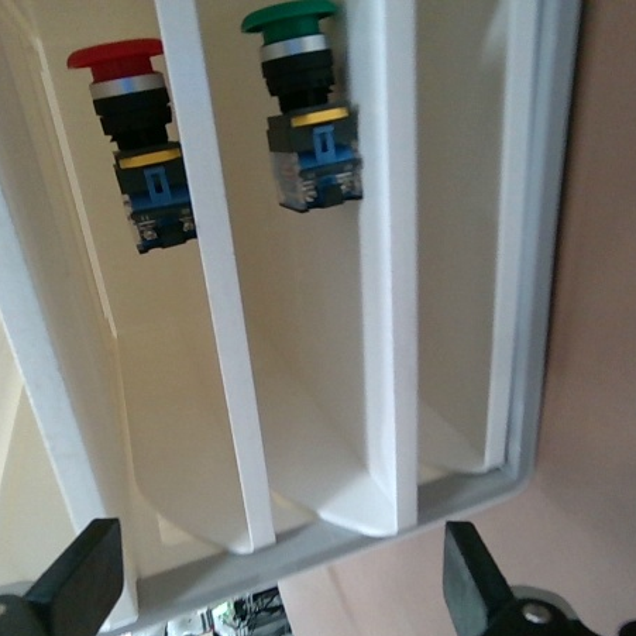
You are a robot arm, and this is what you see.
### From the camera, how far is the green-capped button at (279, 21)? Answer in millimetres. A rough figure will do.
205 millimeters

### Quick one: in the hand's frame, is the red-capped button at (126, 57) up or down from the tool line, and how far? Answer in millimetres. A rough figure will do.
up 164 millimeters

### Is the red-capped button at (126, 57) leftward or rightward of the gripper?
left

### Tell me the sideways distance I'd have to cover to line up with the green-capped button at (279, 21). Answer in millimetres. A rough figure will do.
left 4 millimeters

